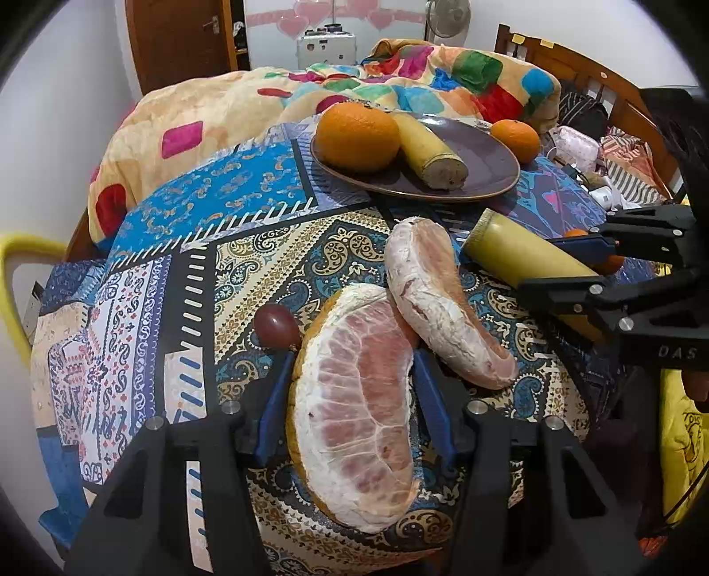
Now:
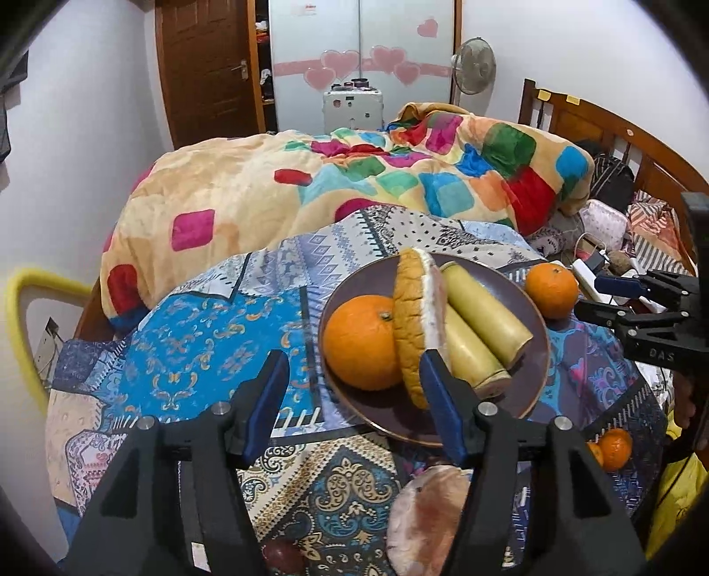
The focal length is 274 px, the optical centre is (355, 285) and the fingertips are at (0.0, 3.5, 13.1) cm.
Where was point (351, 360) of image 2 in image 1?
[345, 138]
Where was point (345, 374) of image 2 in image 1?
[340, 151]
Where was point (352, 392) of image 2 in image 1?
[344, 173]
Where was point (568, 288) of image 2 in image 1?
[530, 134]
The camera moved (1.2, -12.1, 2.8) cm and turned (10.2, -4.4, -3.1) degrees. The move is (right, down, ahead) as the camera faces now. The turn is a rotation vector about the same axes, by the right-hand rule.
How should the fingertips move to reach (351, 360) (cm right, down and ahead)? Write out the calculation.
Match in image 1: (345, 138)
Lens distortion: too large to triangulate
Depth: about 15.9 cm
Right of the camera = (x - centre x) * depth / focal length = (351 - 355) * 15.9 / 274 = -0.2 cm
Down from the camera = (y - centre y) * depth / focal length = (360 - 285) * 15.9 / 274 = 4.4 cm
Offset = (right, down, depth) - fingertips = (-0.2, 4.4, 15.9) - (0.0, 3.5, 13.1) = (-0.2, 0.9, 2.8) cm
Between the fingers? no
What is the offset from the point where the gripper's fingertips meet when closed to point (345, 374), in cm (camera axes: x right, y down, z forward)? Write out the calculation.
Match in image 1: (340, 151)
Lens distortion: too large to triangulate
Depth: about 16.4 cm
Right of the camera: about -0.6 cm
Down from the camera: about 5.5 cm
Offset = (right, down, depth) - fingertips = (-0.6, 5.5, 16.4) - (0.0, 3.5, 13.1) = (-0.6, 2.0, 3.3) cm
Between the fingers? no
